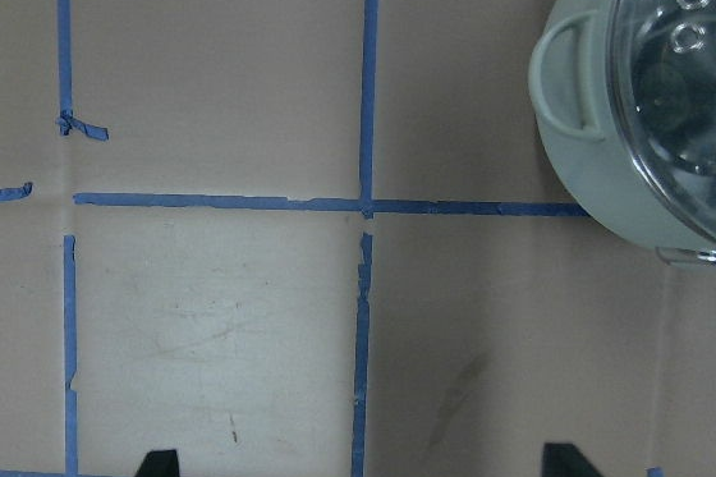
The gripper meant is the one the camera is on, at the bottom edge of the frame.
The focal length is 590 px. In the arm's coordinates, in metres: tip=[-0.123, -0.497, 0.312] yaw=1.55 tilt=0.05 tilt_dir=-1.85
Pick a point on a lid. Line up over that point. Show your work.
Lid: pixel (662, 19)
Where the gripper would land: (343, 283)
Offset right in the picture ≈ 0.180 m
Offset up in the picture ≈ 0.167 m
Picture right, in the arm's axes = (cos(yaw), sin(yaw)) = (cos(1.55), sin(1.55)) = (0.021, 1.000)
Picture up, in the arm's axes = (-sin(yaw), cos(yaw)) = (-1.000, 0.021)
Move = offset right * picture right + offset up * picture up = 0.180 * (0.021, 1.000) + 0.167 * (-1.000, 0.021) = (-0.163, 0.184) m
Goal = tip + move = (-0.123, -0.497) + (-0.163, 0.184) = (-0.286, -0.313) m
Length of the move = sqrt((-0.163)^2 + 0.184^2) = 0.246 m
Already lined up (within 0.02 m)? 0.246 >= 0.02, so no
